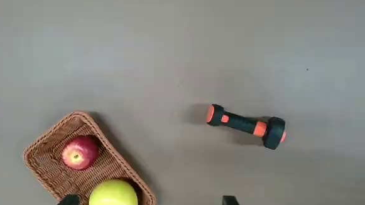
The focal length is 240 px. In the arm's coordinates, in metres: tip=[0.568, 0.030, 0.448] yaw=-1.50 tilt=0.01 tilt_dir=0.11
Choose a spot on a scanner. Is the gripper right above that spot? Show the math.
Scanner: pixel (247, 125)
Going straight down, the gripper lands at: (164, 120)
Error right in the picture ≈ 0.180 m
Error up in the picture ≈ -0.004 m
Picture right, in the arm's axes = (cos(yaw), sin(yaw)) = (cos(-1.50), sin(-1.50)) = (0.071, -0.997)
Picture up, in the arm's axes = (-sin(yaw), cos(yaw)) = (0.997, 0.071)
Move = error right × picture right + error up × picture up = 0.180 × (0.071, -0.997) + (-0.004) × (0.997, 0.071) = (0.009, -0.180) m
Target = tip + move = (0.568, 0.030) + (0.009, -0.180) = (0.577, -0.150) m
Length of the move = √(0.009² + (-0.180)²) = 0.180 m
Lined up (within 0.02 m)? 0.180 ≥ 0.02, so no
